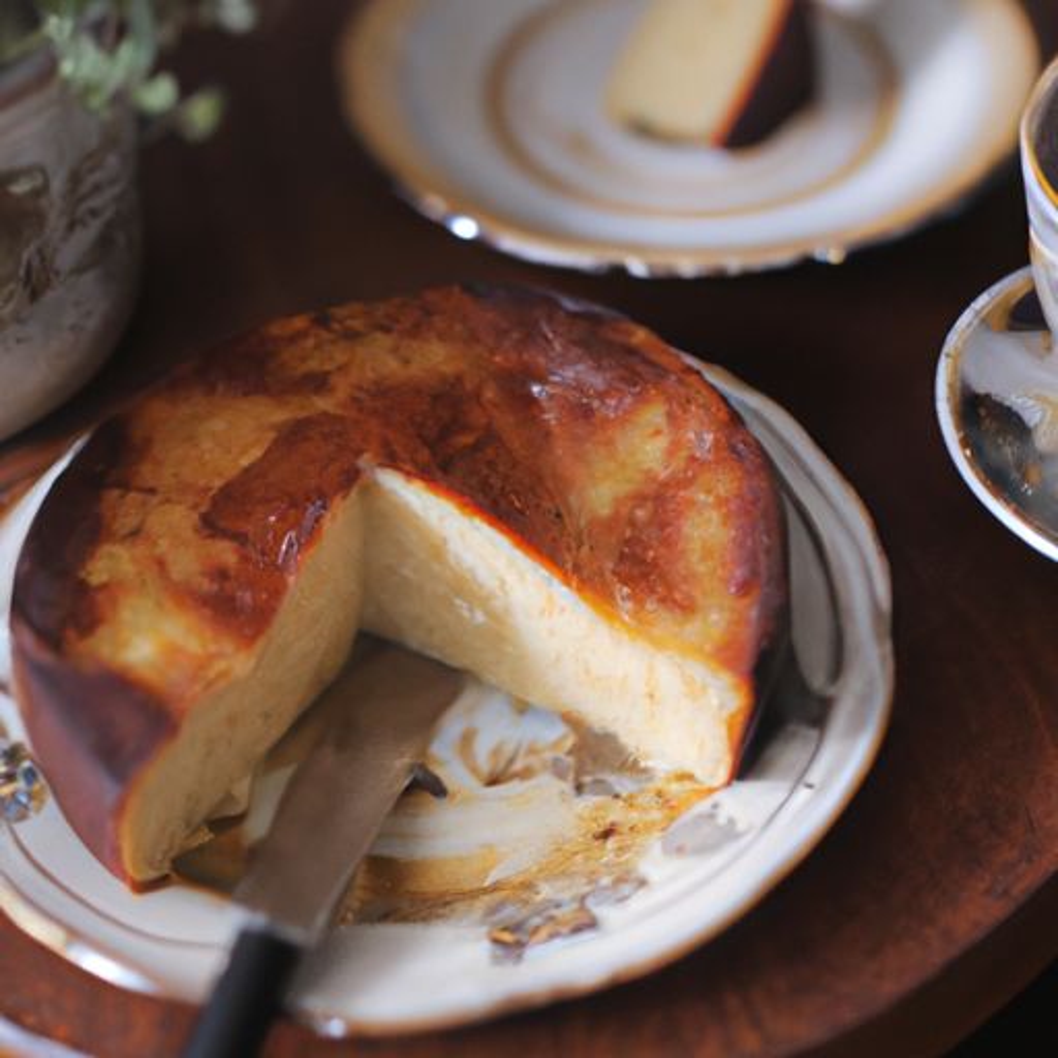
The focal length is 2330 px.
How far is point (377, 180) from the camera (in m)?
0.675
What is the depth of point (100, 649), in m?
0.495
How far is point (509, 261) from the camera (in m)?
0.645
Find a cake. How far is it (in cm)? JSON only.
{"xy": [395, 536], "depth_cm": 54.6}
